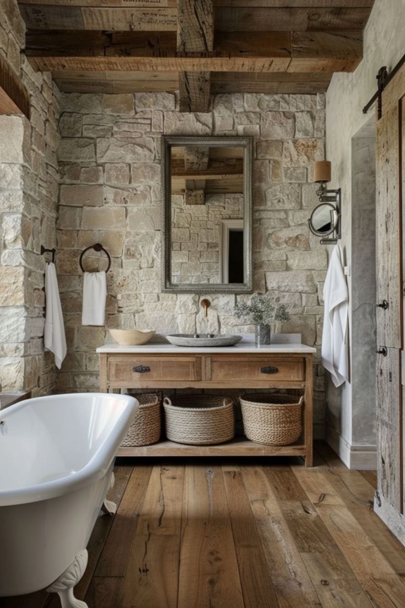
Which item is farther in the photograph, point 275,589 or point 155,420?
point 155,420

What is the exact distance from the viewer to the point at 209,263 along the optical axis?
395 centimetres

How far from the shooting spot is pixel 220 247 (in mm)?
3936

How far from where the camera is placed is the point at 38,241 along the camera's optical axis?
11.4 ft

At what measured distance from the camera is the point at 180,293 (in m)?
3.96

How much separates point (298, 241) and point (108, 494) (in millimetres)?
2351

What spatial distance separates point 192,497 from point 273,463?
87 centimetres

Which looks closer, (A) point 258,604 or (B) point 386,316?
(A) point 258,604

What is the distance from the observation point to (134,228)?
3979 millimetres

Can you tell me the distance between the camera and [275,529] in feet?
7.98

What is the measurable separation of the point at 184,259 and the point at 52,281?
102 cm

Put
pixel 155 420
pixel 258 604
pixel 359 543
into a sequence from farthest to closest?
pixel 155 420
pixel 359 543
pixel 258 604

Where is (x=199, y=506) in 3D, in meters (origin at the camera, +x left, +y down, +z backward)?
(0.02, 1.11, -2.72)

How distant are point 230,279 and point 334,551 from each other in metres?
2.20

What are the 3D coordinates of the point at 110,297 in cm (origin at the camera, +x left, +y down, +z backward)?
(74, -5, -397)

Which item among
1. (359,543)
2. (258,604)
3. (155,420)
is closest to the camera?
(258,604)

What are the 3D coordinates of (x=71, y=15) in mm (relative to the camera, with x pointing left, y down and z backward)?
(816, -1791, -3092)

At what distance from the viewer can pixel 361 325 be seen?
11.0ft

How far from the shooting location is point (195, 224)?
390cm

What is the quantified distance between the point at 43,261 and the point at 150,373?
1128 millimetres

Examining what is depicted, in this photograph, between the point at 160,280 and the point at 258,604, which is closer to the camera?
the point at 258,604

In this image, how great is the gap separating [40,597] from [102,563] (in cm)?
31

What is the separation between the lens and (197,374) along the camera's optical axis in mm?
3416
